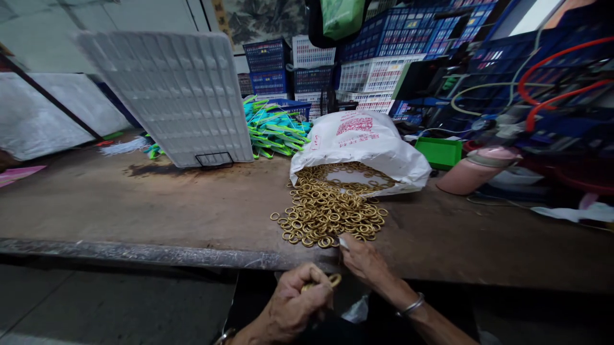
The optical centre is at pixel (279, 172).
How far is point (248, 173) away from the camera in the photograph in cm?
66.0

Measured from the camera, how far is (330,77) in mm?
2235

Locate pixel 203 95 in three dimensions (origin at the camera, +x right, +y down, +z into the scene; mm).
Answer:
(-251, -339, 495)

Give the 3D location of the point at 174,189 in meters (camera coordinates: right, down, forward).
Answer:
(-0.427, 0.093, 0.605)

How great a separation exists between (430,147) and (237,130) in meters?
0.855

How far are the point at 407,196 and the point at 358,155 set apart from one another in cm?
25.4

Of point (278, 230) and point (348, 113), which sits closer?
point (278, 230)

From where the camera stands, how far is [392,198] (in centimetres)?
46.5

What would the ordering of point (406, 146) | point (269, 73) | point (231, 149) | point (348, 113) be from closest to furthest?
point (406, 146)
point (231, 149)
point (348, 113)
point (269, 73)

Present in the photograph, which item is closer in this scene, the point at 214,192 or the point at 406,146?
the point at 406,146

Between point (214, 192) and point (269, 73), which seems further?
point (269, 73)

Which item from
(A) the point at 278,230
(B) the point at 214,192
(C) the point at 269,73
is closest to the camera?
(A) the point at 278,230

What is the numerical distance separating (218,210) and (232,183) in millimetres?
171

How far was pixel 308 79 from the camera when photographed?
227.0cm

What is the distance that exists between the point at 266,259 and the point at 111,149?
141.2cm

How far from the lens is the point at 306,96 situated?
248.0 cm

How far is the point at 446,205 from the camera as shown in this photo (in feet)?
1.427

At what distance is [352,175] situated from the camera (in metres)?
0.593

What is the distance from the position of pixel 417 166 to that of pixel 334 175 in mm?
250

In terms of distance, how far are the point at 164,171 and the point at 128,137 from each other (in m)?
1.103

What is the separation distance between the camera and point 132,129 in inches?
56.11

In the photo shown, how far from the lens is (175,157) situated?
2.198 ft

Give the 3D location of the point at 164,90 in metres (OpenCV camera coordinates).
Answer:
(-0.356, -0.334, 0.462)
